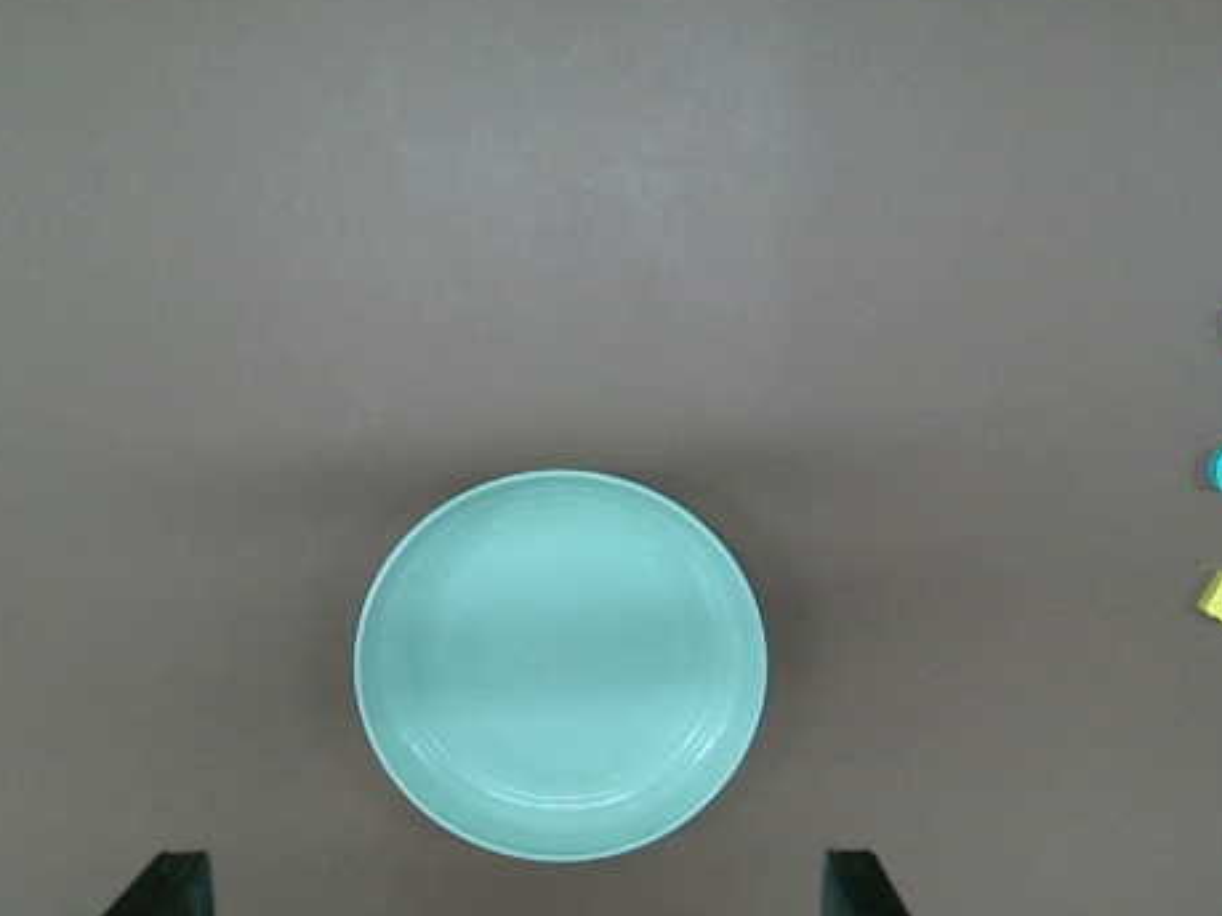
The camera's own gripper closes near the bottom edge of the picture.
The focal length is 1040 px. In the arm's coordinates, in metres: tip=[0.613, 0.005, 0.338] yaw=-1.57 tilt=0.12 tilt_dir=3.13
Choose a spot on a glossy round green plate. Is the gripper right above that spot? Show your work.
Glossy round green plate: pixel (563, 645)
Spot straight below the gripper: (563, 476)
Gap right in the image: about -0.003 m
Gap up in the image: about -0.089 m
Image right, in the arm's axes = (cos(yaw), sin(yaw)) = (cos(-1.57), sin(-1.57)) = (0.001, -1.000)
Image up, in the arm's axes = (-sin(yaw), cos(yaw)) = (1.000, 0.001)
Move = gap right * image right + gap up * image up = -0.003 * (0.001, -1.000) + (-0.089) * (1.000, 0.001) = (-0.089, 0.003) m
Goal = tip + move = (0.613, 0.005) + (-0.089, 0.003) = (0.524, 0.008) m
Length of the move = sqrt((-0.089)^2 + 0.003^2) = 0.089 m
Lined up (within 0.02 m)? 0.089 >= 0.02, so no
